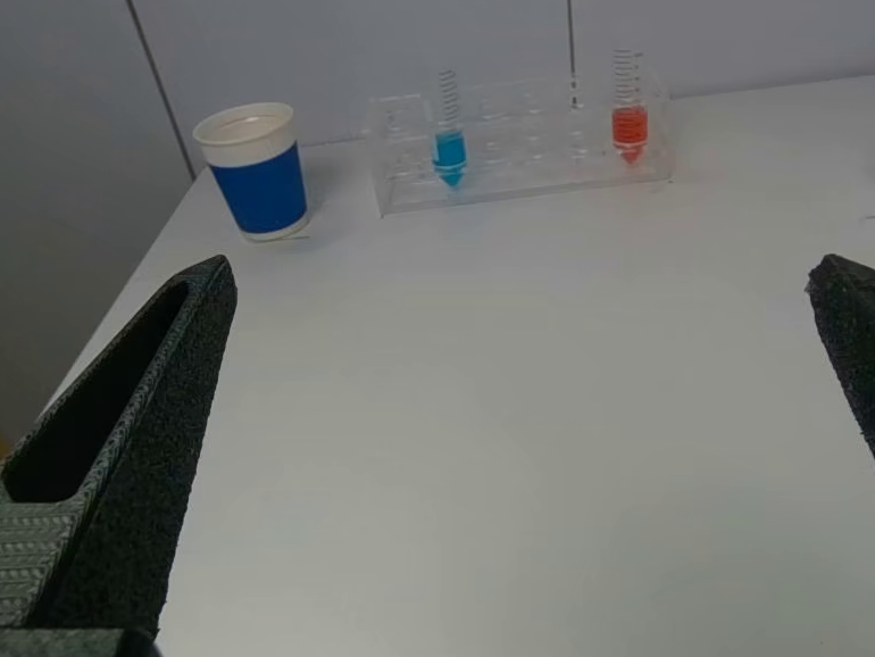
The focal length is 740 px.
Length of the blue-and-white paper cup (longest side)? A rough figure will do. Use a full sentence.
Tip to tip, the blue-and-white paper cup measures about 12 centimetres.
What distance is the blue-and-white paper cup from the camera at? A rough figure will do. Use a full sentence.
The depth of the blue-and-white paper cup is 61 centimetres.
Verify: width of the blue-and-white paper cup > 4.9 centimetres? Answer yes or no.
yes
